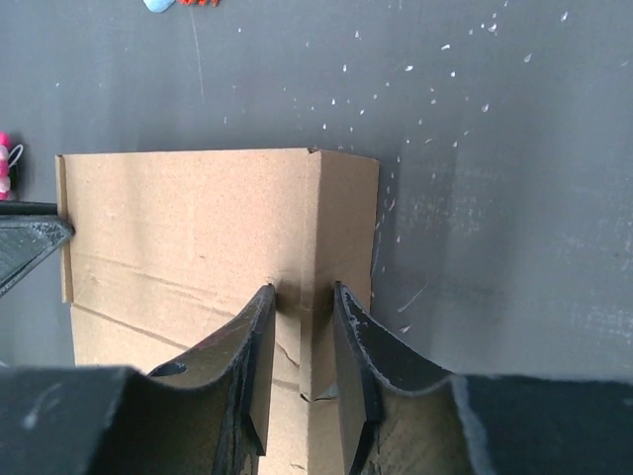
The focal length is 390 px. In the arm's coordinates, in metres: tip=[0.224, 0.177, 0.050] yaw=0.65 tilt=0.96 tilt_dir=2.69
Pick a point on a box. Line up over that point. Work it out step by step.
Box: at (183, 232)
Where the gripper would land: (306, 293)
Gap right in the picture ≈ -0.059 m
Gap up in the picture ≈ 0.022 m
Picture right, in the arm's axes = (cos(yaw), sin(yaw)) = (cos(0.65), sin(0.65)) = (0.796, 0.605)
Picture up, in the arm's axes = (-sin(yaw), cos(yaw)) = (-0.605, 0.796)
Move = gap right × picture right + gap up × picture up = -0.059 × (0.796, 0.605) + 0.022 × (-0.605, 0.796) = (-0.060, -0.018) m
Goal = tip + move = (0.224, 0.177) + (-0.060, -0.018) = (0.164, 0.159) m
Length of the move = √((-0.060)² + (-0.018)²) = 0.063 m
Lined up to begin with (within 0.02 m)? 0.063 ≥ 0.02, so no
